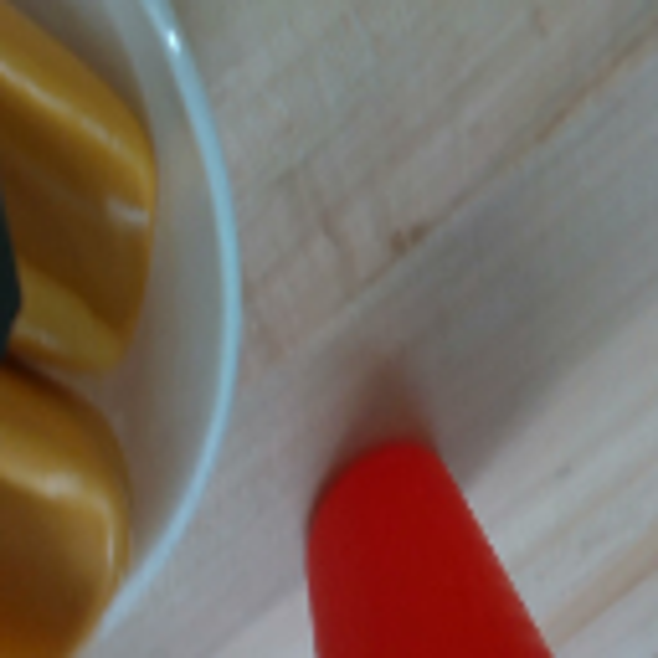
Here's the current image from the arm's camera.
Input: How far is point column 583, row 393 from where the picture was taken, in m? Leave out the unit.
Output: 0.218
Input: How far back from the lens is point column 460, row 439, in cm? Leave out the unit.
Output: 20.7
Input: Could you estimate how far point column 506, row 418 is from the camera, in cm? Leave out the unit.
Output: 21.0
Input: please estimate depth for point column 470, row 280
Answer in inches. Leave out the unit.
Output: 6.9
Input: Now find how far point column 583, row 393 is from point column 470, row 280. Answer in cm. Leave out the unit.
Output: 6.9
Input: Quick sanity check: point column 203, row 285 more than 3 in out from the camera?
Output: yes
